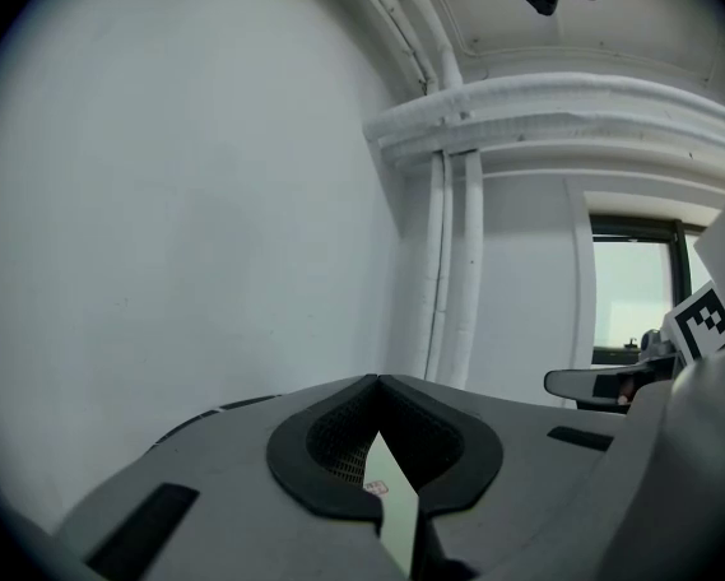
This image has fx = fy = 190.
### Depth estimate for pixel column 288, row 179, please. Measure in cm. Return JSON.
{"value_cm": 58}

### How far into the scene is pixel column 258, row 368, counting from the camera, in cm? Return JSON.
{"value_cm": 56}

### What depth does the camera see pixel column 431, row 317 at, in cm? Return JSON.
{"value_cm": 85}

### How much distance separates the camera from pixel column 404, row 140, in cm? Return JSON.
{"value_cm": 91}

### how far apart pixel column 404, row 140 and pixel column 405, row 326
Measure in cm. Return JSON.
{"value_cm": 110}

### quick q: pixel column 405, row 326 under 70 cm from the cam? Return JSON.
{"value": false}

